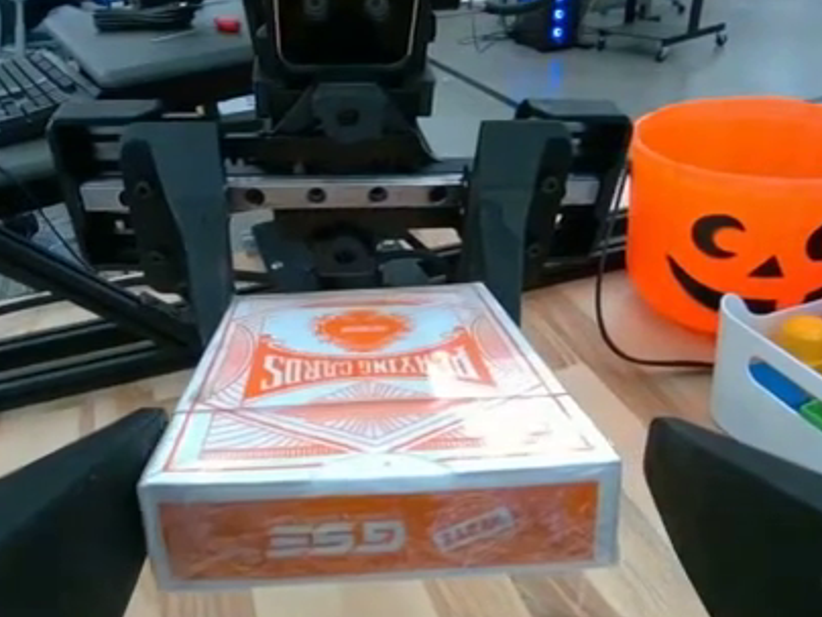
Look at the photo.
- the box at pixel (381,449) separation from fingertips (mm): 13
